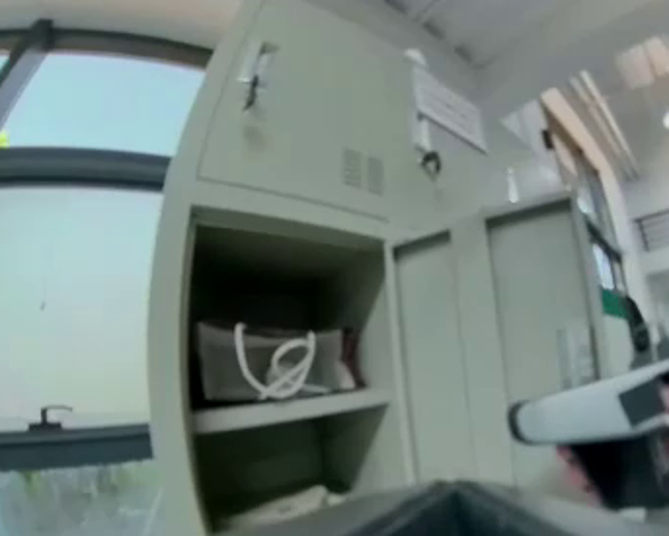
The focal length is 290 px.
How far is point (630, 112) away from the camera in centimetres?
326.1

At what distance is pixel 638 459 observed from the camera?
0.08 meters

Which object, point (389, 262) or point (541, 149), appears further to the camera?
point (541, 149)

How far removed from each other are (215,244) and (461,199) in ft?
1.35

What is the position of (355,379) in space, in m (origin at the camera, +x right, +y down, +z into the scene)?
(0.029, 0.185, 0.479)

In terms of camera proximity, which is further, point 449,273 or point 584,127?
point 584,127

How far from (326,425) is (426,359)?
1.204 feet

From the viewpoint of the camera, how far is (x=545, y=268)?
0.27m

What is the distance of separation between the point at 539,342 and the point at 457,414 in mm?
129

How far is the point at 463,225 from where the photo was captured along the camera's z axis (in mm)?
337

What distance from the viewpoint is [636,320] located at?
60.21 inches

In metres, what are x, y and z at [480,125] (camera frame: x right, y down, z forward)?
(0.328, -0.370, 0.656)

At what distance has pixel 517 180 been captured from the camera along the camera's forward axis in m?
0.67

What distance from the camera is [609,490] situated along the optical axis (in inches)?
3.42

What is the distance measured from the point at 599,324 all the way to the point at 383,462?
376 millimetres

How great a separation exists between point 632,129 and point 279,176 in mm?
6719

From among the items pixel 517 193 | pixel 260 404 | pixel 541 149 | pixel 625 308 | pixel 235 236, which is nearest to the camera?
pixel 260 404

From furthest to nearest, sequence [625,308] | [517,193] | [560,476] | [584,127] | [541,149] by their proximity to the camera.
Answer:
1. [584,127]
2. [541,149]
3. [625,308]
4. [517,193]
5. [560,476]

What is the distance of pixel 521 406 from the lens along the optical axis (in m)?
0.12

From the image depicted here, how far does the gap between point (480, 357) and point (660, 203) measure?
666.0cm

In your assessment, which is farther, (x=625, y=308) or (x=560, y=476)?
(x=625, y=308)

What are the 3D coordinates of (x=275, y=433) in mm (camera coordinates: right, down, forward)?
(-151, 357, 619)

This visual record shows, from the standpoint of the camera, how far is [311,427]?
64.9 cm
